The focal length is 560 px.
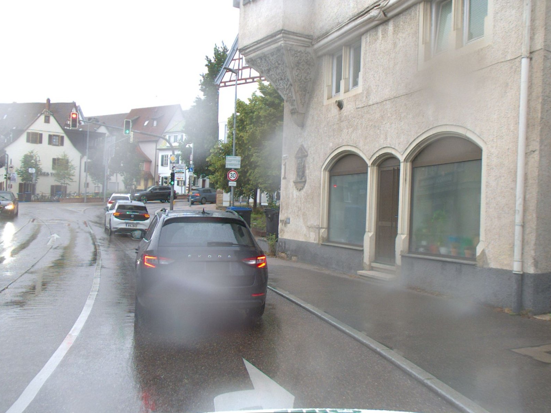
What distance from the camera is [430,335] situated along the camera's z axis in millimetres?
10188

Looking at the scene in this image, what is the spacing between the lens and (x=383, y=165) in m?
12.0

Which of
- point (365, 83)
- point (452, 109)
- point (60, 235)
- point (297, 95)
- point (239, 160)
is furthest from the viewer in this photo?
point (239, 160)

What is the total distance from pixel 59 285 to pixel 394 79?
7.66 m

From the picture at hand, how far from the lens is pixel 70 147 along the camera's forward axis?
238 feet

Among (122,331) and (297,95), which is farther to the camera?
(297,95)

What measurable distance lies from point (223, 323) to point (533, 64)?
18.8 feet

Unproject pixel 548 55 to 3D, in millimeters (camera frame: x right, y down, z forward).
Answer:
(3938, -2071, 7923)

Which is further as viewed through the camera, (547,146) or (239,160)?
(239,160)

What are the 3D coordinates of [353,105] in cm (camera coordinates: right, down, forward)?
(183, -227, 1307)

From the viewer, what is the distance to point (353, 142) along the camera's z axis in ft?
42.5

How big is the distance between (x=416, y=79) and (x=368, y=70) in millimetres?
1914

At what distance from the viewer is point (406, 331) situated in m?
10.9

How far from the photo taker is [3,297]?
354 inches

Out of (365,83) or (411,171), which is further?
(365,83)

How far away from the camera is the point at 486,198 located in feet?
29.0

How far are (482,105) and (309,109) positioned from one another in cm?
690

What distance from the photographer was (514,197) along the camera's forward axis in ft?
27.4

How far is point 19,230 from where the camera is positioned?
24.1 meters

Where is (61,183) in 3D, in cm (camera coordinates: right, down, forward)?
(-2750, -276, 7222)

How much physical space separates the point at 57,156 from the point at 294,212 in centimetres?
6301

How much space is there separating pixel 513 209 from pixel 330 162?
634cm

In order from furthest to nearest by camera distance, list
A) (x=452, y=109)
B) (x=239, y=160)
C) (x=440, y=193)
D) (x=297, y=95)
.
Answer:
(x=239, y=160) > (x=297, y=95) > (x=440, y=193) > (x=452, y=109)
